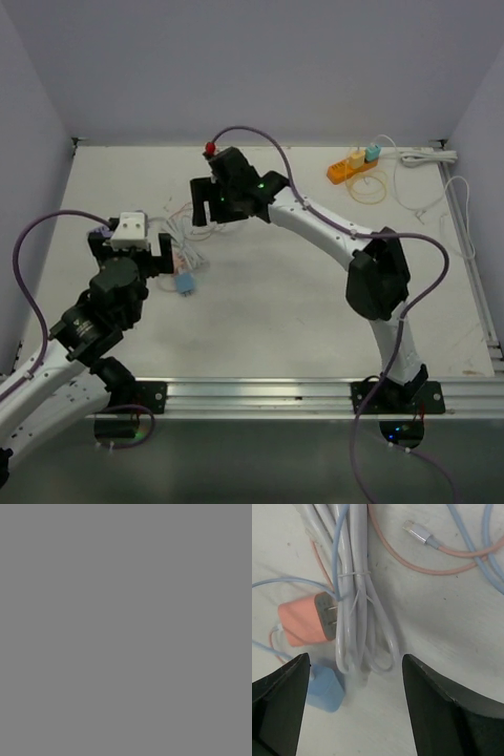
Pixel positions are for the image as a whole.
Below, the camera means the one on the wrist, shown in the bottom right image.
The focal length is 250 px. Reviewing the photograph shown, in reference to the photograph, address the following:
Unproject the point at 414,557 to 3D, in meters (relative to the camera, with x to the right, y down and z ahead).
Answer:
(0.026, -0.053, 0.181)

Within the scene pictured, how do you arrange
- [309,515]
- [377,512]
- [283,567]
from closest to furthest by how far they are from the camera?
1. [309,515]
2. [377,512]
3. [283,567]

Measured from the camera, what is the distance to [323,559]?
0.206 meters

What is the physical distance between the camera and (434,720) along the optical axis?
0.304 feet

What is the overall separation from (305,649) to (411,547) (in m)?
0.142

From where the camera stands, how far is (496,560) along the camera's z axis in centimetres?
16.4

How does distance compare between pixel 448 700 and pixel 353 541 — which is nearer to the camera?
pixel 448 700

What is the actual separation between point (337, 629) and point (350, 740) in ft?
0.458

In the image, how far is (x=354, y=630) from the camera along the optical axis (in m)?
0.185

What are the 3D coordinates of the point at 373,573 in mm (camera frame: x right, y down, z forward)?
(-4, -45, 196)

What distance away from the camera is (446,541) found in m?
0.171

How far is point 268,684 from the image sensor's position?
9.2 centimetres

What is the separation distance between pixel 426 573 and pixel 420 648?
0.059 meters

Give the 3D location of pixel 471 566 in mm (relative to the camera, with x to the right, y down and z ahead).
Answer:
(62, -43, 169)

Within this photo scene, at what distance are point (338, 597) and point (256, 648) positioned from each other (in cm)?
15.5

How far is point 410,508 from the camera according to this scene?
0.563 feet

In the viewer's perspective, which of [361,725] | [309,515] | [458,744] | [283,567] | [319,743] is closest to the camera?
[458,744]

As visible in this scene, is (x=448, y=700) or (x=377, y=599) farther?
(x=377, y=599)

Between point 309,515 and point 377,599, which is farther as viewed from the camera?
point 377,599

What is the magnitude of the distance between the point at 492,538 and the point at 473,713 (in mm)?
135

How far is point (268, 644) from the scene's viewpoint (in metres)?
0.263

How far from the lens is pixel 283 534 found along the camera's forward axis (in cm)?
21.3

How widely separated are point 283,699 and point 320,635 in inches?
4.26
